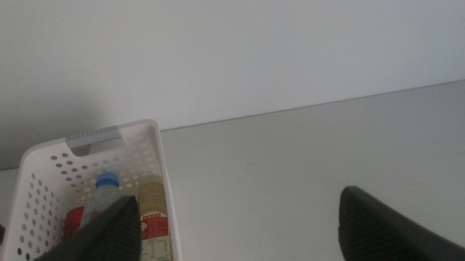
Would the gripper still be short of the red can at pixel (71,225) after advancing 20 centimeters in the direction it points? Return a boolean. true
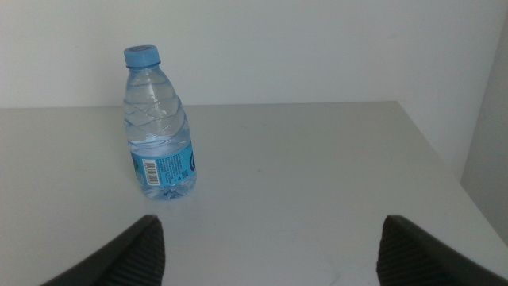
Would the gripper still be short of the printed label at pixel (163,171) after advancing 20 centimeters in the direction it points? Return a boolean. true
